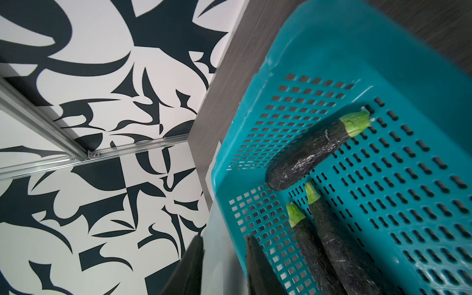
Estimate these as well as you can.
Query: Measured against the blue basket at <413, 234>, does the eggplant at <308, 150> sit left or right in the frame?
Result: Left
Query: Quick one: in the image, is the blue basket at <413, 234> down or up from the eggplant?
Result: Down
